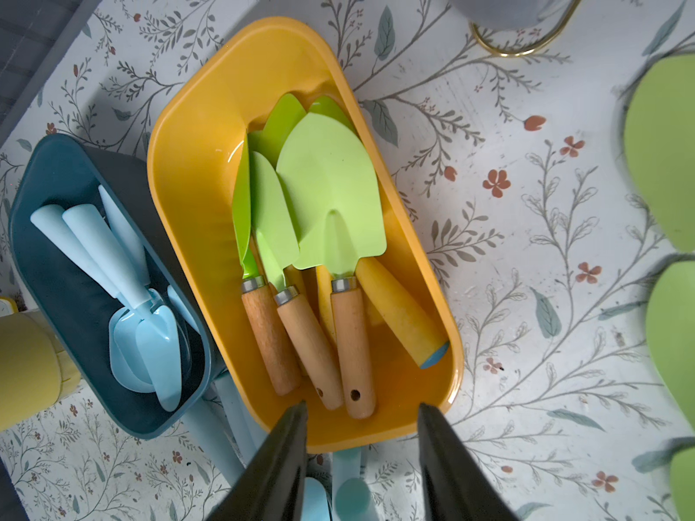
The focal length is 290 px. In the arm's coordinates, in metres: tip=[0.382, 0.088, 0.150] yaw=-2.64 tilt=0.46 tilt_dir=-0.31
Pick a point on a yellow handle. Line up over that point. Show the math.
Yellow handle: pixel (423, 337)
Going straight down, the gripper lands at: (416, 323)
Error right in the picture ≈ 0.005 m
Error up in the picture ≈ -0.007 m
Picture right, in the arm's axes = (cos(yaw), sin(yaw)) = (cos(-2.64), sin(-2.64)) = (-0.877, -0.481)
Picture up, in the arm's axes = (-sin(yaw), cos(yaw)) = (0.481, -0.877)
Move = error right × picture right + error up × picture up = 0.005 × (-0.877, -0.481) + (-0.007) × (0.481, -0.877) = (-0.008, 0.004) m
New position = tip + move = (0.382, 0.088) + (-0.008, 0.004) = (0.374, 0.092) m
Distance to move = √((-0.008)² + 0.004²) = 0.009 m
Already lined up (within 0.02 m)? 0.009 < 0.02, so yes
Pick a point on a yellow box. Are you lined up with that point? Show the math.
Yellow box: pixel (275, 60)
Going straight down, the gripper lands at: (416, 323)
Error right in the picture ≈ -0.097 m
Error up in the picture ≈ 0.156 m
Picture right, in the arm's axes = (cos(yaw), sin(yaw)) = (cos(-2.64), sin(-2.64)) = (-0.877, -0.481)
Picture up, in the arm's axes = (-sin(yaw), cos(yaw)) = (0.481, -0.877)
Move = error right × picture right + error up × picture up = -0.097 × (-0.877, -0.481) + 0.156 × (0.481, -0.877) = (0.160, -0.090) m
New position = tip + move = (0.382, 0.088) + (0.160, -0.090) = (0.542, -0.002) m
Distance to move = √(0.160² + (-0.090)²) = 0.184 m
Lined up (within 0.02 m)? 0.184 ≥ 0.02, so no
